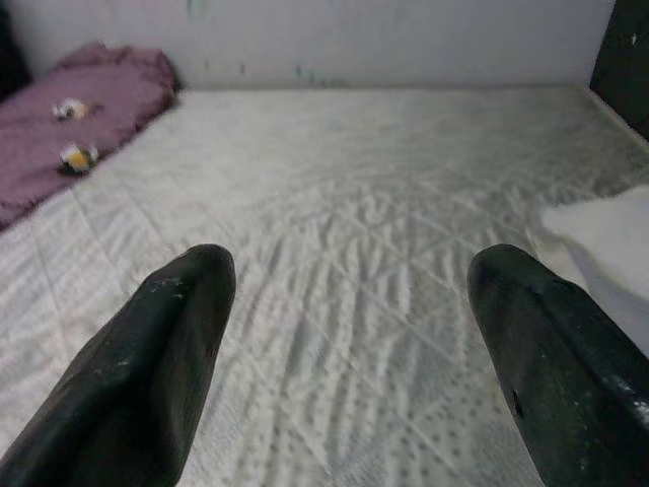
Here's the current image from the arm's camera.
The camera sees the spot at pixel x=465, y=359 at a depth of 48.2 cm.
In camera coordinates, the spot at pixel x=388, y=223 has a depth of 69.4 cm.
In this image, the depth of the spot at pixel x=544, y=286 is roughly 7.6 cm.
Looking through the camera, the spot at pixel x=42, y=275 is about 65.5 cm away.
